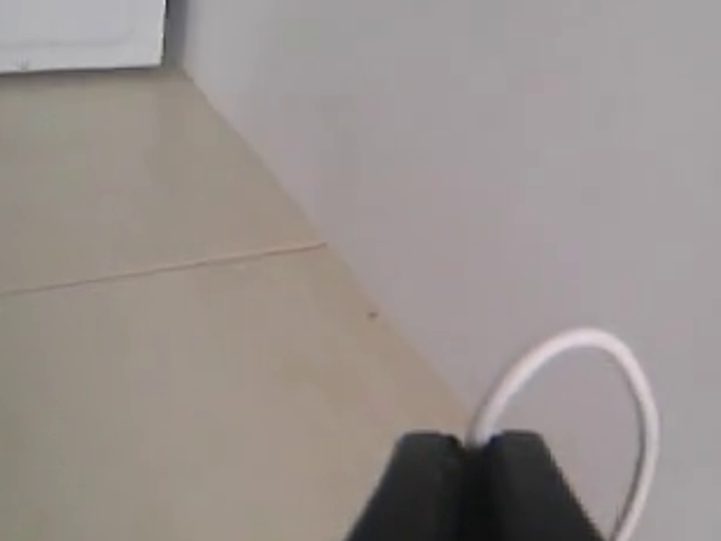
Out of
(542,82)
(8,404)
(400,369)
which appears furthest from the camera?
(400,369)

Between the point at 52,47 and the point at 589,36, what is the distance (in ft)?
2.525

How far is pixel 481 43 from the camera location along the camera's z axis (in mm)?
889

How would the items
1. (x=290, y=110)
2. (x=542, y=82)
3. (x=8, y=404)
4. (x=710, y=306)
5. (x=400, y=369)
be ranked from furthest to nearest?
1. (x=290, y=110)
2. (x=400, y=369)
3. (x=8, y=404)
4. (x=542, y=82)
5. (x=710, y=306)

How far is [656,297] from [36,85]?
0.848 meters

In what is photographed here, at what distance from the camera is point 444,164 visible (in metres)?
0.962

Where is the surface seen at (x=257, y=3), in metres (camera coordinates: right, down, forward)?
(-0.110, -0.286, 1.232)

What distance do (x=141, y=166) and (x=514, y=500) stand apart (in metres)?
1.172

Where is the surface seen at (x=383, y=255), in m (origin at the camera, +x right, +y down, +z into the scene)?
(0.022, -0.014, 1.074)

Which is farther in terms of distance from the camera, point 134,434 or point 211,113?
point 211,113

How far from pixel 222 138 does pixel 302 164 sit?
157 mm

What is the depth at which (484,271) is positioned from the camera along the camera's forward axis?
0.934 metres

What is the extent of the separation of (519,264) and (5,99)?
688mm

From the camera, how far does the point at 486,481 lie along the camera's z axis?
0.343 ft

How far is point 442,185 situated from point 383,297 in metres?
0.158

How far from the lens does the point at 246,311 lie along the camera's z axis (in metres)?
1.061

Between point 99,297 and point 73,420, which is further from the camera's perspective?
point 99,297

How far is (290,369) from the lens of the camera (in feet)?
3.291

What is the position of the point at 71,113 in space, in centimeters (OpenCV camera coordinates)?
(-32.0, -17.6, 130.9)

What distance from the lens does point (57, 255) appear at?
3.562 feet

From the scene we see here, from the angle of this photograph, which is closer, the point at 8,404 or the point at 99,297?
the point at 8,404

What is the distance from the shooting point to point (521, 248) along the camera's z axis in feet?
2.901

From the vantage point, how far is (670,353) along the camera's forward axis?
0.755 m
